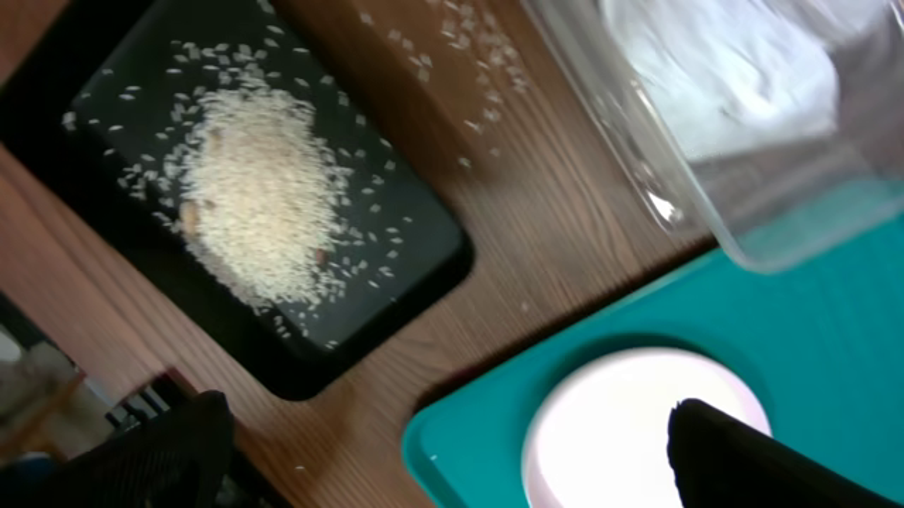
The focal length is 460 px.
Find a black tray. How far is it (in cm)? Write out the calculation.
Position in the image: (110, 34)
Edge pixels: (144, 274), (327, 75)
Size in pixels = sqrt((327 - 144)^2 + (274 - 75)^2) = 270 px
Real size ≈ 18.4 cm
Depth = focal length * real size / size in pixels = 460 * 18.4 / 270 = 31.3 cm
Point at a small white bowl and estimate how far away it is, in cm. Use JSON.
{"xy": [595, 460], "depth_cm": 37.3}
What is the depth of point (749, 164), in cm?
29.6
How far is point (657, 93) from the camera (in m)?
0.277
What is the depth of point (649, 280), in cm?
33.3
